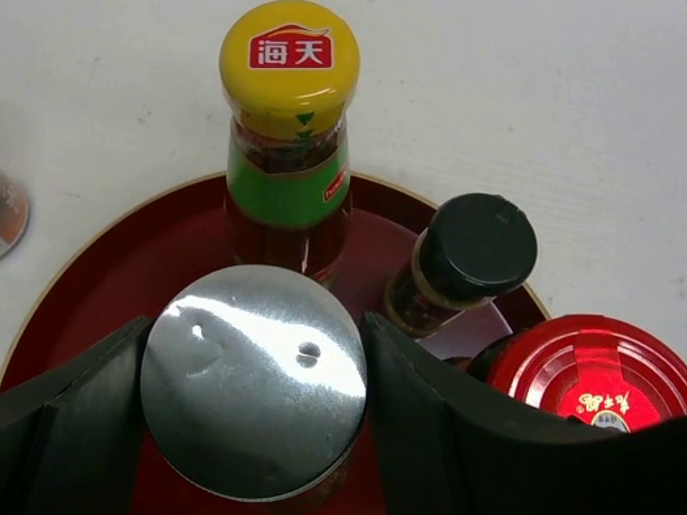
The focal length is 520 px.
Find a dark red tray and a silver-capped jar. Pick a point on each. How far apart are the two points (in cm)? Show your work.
Dark red tray: pixel (170, 242), depth ≈ 30.6 cm
Silver-capped jar: pixel (254, 383), depth ≈ 12.6 cm
Difference in the image plane ≈ 7.0 cm
Depth difference = 30.6 - 12.6 = 18.0 cm
Straight-line distance = √(difference in the image plane² + depth difference²) = √(7.0² + 18.0²) = 19.3 cm
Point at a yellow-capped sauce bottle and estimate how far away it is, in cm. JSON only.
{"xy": [289, 54], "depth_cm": 11.6}
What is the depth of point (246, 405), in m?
0.124
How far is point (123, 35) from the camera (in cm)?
35.5
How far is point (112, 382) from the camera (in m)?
0.109
